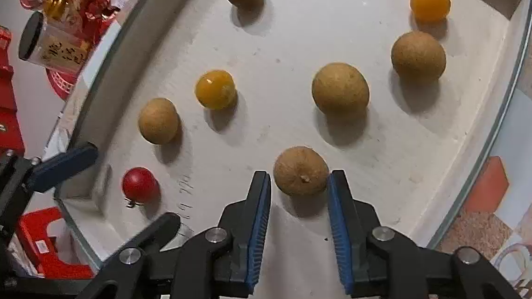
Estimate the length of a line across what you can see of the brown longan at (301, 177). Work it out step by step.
Actual span ≈ 2.3 cm
Opposite edges: (301, 146), (301, 197)
Apparent span = 197 - 146 = 51 px
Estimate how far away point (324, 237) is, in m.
0.134
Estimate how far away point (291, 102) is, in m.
0.150
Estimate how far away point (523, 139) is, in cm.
11.9
